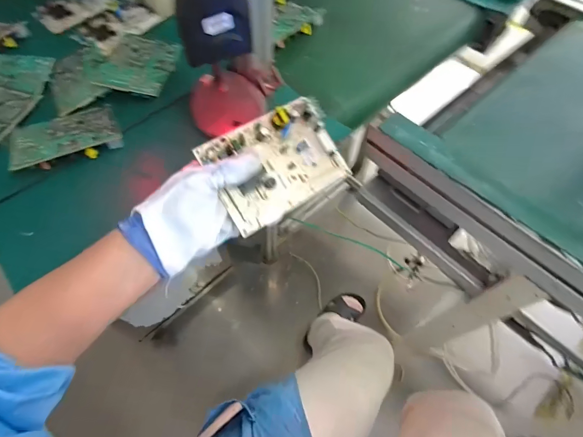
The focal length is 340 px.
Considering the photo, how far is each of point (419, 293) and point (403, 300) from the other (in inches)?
2.32

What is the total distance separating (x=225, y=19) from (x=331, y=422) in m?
0.553

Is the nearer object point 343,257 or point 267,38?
point 267,38

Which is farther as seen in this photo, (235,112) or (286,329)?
(286,329)

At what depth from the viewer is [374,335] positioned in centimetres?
67.4

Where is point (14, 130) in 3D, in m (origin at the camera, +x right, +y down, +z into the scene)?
(-0.394, -0.125, 0.458)

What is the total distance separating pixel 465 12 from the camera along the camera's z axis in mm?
652

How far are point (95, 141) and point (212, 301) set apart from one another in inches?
30.06

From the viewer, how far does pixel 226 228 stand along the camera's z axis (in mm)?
340

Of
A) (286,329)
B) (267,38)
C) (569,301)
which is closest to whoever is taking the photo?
(569,301)

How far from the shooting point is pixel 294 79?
0.546m

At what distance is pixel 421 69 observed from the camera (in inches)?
24.67

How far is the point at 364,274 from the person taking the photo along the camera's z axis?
1212mm

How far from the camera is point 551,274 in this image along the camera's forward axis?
0.408 metres

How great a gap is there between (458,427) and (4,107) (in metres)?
0.789

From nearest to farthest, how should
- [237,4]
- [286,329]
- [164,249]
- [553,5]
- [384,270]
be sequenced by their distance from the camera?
[164,249], [237,4], [553,5], [286,329], [384,270]

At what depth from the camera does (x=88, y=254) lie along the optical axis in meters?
0.278

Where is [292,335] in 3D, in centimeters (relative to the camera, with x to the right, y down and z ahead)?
(-0.1, 36.2, 107.0)

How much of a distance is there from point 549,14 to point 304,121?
55.1 centimetres

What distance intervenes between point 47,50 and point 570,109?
0.949m

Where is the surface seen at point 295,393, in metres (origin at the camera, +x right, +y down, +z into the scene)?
(0.005, 0.278, 0.546)

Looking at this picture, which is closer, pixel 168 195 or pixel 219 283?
pixel 168 195

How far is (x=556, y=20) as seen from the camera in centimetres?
62.2
